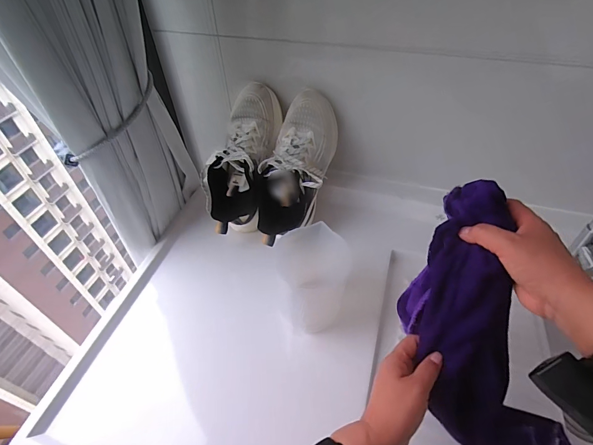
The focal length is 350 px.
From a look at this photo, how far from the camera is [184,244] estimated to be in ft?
2.305

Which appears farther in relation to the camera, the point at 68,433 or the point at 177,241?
the point at 177,241

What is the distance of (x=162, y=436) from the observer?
0.631 m

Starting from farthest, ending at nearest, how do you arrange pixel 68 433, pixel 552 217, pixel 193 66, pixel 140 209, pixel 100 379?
1. pixel 193 66
2. pixel 552 217
3. pixel 140 209
4. pixel 100 379
5. pixel 68 433

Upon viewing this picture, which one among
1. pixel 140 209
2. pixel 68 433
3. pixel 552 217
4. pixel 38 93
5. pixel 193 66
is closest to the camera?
pixel 38 93

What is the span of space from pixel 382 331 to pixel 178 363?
402mm

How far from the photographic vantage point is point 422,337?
0.378m

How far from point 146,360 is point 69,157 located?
1.226 feet

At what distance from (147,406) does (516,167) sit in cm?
85.6

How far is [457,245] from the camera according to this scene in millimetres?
358

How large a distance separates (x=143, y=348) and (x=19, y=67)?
467 millimetres

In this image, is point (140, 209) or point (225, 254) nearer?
point (140, 209)

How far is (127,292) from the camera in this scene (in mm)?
611

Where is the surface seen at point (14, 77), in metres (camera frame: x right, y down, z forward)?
(-0.335, -0.172, 0.403)

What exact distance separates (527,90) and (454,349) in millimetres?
572

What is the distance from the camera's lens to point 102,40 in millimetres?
447

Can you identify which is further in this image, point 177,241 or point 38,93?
point 177,241

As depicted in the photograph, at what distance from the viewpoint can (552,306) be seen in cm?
29.3

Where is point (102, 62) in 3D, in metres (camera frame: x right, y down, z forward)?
(-0.261, -0.214, 0.458)

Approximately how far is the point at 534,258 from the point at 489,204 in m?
0.061

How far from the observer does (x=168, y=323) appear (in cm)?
67.1

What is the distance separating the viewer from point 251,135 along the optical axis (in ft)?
2.099

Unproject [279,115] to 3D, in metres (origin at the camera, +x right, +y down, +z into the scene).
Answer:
(-0.034, -0.207, 0.673)
